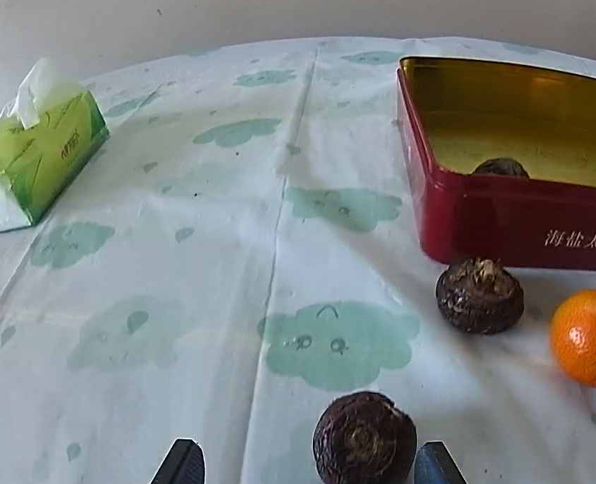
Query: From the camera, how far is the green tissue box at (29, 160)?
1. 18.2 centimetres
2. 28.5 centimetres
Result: 2.
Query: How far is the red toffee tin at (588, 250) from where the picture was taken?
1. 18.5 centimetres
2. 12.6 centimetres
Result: 1.
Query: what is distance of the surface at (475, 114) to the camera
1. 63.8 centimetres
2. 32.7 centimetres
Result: 2.
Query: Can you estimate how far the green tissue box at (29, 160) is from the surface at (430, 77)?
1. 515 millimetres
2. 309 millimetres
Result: 2.
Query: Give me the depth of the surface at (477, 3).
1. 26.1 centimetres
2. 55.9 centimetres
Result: 2.
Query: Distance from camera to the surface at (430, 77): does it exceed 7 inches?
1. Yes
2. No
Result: 1.
